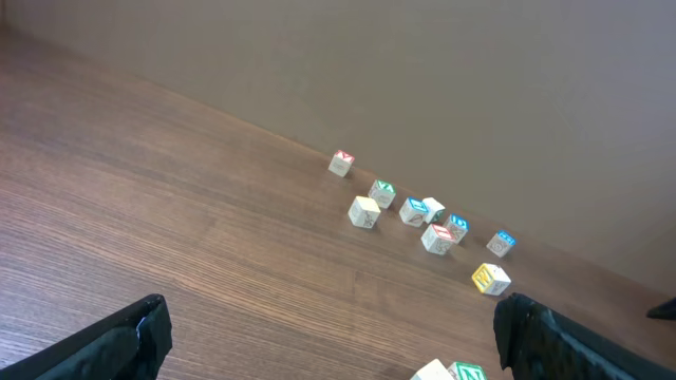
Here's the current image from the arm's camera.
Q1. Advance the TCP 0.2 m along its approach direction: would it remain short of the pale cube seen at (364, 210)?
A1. yes

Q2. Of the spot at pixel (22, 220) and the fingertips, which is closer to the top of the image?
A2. the spot at pixel (22, 220)

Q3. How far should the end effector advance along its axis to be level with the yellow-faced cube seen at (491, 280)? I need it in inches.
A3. approximately 11.0 in

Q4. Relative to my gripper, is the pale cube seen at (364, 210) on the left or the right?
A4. right

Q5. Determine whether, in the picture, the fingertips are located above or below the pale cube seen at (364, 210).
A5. below

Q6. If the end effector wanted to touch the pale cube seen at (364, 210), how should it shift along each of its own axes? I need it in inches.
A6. 1.4 in right, 6.0 in down and 12.9 in forward

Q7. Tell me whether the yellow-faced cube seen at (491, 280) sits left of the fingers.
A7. no

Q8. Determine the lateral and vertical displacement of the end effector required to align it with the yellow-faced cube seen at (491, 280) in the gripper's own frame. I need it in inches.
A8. 7.9 in right and 9.0 in down

